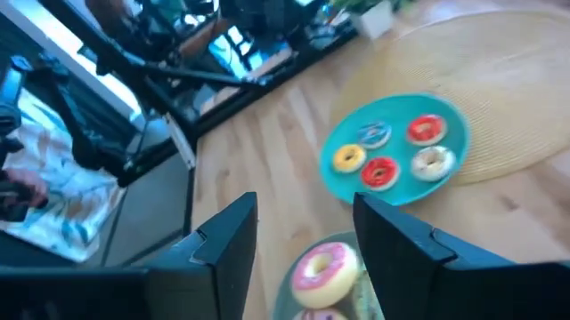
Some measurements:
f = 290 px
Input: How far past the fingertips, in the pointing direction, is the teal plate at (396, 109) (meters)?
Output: 0.350 m
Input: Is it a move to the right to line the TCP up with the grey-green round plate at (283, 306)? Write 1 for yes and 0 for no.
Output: 0
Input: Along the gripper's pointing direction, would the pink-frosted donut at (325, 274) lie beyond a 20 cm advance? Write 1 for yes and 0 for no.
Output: 0
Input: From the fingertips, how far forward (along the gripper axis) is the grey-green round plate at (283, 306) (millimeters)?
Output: 169 mm
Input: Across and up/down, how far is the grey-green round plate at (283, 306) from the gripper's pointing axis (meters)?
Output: Left 0.011 m, then down 0.232 m
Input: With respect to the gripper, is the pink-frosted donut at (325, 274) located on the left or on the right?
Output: Right
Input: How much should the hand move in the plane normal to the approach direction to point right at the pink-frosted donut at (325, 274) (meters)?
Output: Right 0.033 m, then down 0.162 m
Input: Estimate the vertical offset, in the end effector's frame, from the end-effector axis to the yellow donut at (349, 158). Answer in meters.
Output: Down 0.094 m
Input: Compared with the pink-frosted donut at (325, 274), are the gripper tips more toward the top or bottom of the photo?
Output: Top
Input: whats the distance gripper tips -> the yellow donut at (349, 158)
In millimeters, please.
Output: 336 mm
